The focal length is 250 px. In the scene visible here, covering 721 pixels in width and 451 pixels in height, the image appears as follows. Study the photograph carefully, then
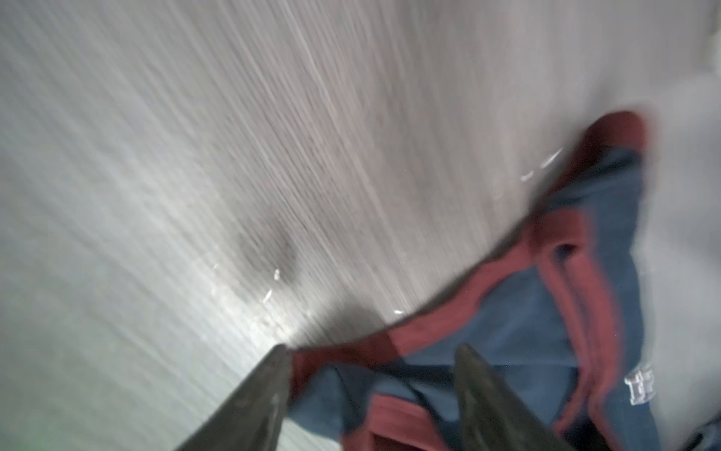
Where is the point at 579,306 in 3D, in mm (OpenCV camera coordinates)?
(147, 58, 175)

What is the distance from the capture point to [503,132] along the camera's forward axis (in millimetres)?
130

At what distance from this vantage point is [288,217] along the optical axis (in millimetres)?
109

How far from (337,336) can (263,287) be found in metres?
0.047

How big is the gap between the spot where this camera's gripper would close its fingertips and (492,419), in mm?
44

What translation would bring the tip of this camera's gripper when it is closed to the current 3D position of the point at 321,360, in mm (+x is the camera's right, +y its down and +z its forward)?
(-23, 20, 38)

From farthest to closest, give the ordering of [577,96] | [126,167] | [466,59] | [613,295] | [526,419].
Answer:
1. [613,295]
2. [577,96]
3. [466,59]
4. [126,167]
5. [526,419]

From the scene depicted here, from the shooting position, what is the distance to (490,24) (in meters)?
0.113

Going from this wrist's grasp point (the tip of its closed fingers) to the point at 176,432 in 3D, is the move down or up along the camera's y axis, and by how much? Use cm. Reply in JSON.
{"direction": "down", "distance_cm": 4.4}

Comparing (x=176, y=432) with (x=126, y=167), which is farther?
(x=176, y=432)

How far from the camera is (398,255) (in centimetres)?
13.1

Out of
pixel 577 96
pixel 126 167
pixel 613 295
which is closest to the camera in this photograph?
pixel 126 167

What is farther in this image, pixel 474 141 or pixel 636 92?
pixel 636 92

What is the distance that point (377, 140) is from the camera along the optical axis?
0.366 feet

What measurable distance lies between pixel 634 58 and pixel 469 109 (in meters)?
0.113

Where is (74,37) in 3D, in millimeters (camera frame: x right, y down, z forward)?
(-88, -50, 75)

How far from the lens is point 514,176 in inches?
5.53

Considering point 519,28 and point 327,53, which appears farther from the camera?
point 519,28

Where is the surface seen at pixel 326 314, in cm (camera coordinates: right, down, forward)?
(-2.0, 4.6, 12.7)

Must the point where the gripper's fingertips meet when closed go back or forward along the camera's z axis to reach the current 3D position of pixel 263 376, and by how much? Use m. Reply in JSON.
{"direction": "back", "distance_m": 0.020}

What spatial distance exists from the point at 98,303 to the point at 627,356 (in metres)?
0.354

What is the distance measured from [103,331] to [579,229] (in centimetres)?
22.5

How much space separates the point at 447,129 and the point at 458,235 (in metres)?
0.054

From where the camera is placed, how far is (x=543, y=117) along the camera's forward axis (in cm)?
13.6

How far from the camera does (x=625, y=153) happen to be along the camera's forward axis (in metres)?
0.142

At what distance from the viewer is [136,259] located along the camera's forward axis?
95 mm

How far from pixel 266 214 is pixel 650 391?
0.431 metres
